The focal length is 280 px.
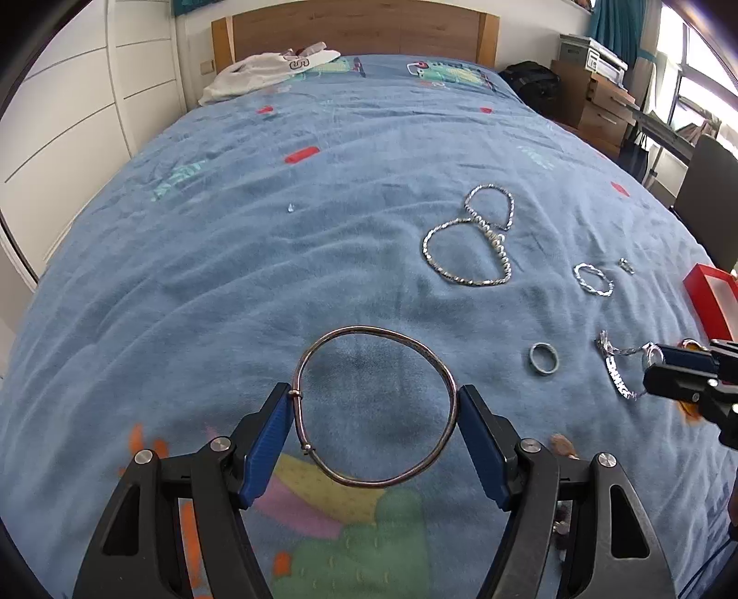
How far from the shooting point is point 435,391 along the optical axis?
0.441 feet

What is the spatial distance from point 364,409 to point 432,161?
0.272 m

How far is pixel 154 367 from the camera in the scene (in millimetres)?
132

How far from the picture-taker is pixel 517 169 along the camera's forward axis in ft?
0.964

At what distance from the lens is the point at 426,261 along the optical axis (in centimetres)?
18.1

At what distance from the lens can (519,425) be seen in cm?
12.3

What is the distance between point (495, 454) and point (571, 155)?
61.3cm

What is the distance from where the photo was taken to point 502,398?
0.434 feet

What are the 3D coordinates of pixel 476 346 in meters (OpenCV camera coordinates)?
(0.056, 0.018, 0.148)

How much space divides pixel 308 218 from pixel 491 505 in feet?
0.726

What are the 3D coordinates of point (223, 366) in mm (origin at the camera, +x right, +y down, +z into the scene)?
(-82, 28, 136)

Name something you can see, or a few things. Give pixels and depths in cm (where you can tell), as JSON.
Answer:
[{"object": "watch", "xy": [618, 380]}, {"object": "red box", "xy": [711, 295]}, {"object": "blue bedspread", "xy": [231, 277], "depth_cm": 17.0}, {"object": "thin metal bangle", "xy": [369, 328]}, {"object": "white garment", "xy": [268, 69]}]

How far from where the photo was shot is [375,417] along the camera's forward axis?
0.416ft

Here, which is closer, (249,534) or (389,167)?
(249,534)

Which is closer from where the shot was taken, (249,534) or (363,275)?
(249,534)

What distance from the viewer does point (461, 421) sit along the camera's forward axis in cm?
10.9

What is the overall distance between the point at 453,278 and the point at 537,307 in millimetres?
60

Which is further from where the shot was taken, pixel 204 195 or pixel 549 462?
pixel 204 195
